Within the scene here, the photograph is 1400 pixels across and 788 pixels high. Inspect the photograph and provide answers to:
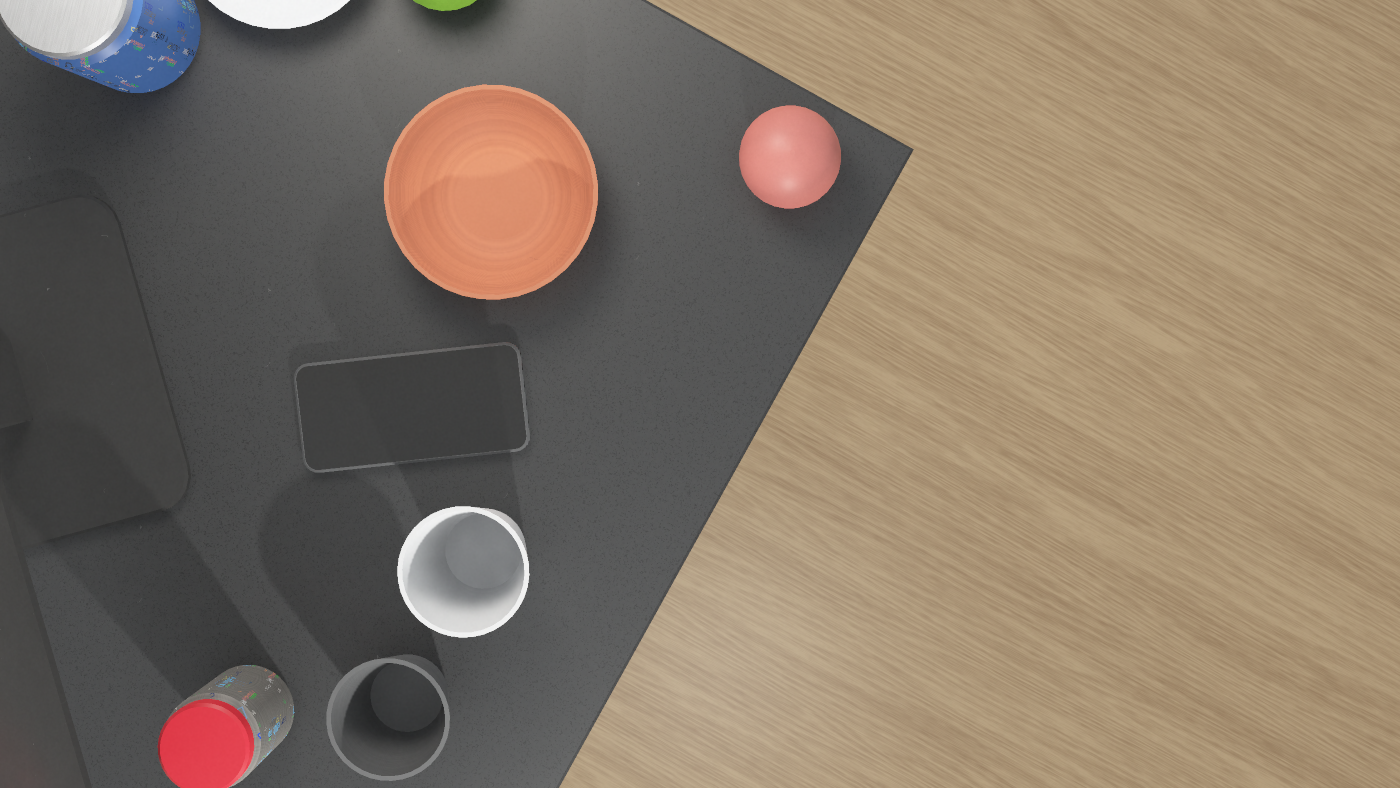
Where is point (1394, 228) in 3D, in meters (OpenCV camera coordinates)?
(0.840, -0.200, 2.131)

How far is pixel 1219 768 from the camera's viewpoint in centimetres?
215.8

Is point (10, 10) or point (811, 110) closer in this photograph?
point (10, 10)

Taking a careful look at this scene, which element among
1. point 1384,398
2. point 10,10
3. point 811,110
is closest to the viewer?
point 10,10

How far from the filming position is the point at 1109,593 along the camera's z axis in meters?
2.150

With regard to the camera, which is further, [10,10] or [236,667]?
[236,667]

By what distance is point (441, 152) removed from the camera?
3.851 feet

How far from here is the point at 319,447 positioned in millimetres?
1186

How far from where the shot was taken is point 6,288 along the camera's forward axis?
46.45 inches

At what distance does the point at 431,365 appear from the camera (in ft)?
3.882

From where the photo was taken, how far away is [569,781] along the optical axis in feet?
7.086

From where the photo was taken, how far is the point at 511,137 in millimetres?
1178

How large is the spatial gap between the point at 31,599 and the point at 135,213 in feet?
0.891

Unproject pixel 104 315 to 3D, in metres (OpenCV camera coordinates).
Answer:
(-0.399, -0.053, 1.181)

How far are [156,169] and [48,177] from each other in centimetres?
7.3

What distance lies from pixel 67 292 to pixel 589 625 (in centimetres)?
41.5

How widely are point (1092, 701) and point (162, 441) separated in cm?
133.0

